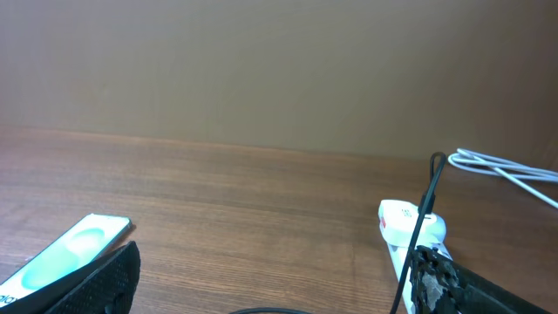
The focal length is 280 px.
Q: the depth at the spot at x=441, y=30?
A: The spot at x=441, y=30 lies at roughly 50.9 centimetres from the camera.
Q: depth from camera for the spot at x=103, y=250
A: Along the camera's viewing axis, the spot at x=103, y=250 is 33.6 centimetres out.
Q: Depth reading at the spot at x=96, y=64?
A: Relative to the camera, the spot at x=96, y=64 sits at a depth of 61.1 centimetres.
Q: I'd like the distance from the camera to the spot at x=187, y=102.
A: Measured from the camera, the spot at x=187, y=102 is 62.4 centimetres away.
